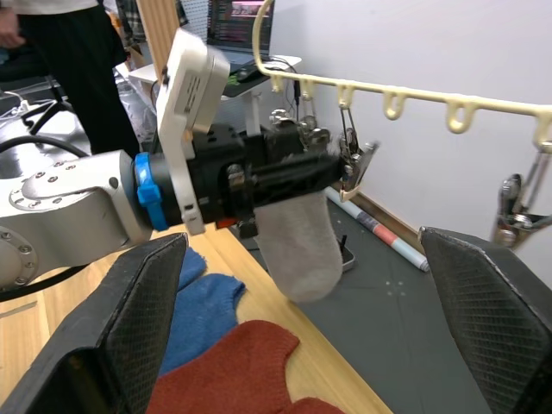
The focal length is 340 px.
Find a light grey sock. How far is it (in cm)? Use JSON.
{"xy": [296, 239], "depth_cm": 26.2}
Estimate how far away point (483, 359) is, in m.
0.074
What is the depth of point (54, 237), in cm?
18.1
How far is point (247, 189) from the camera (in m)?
0.191
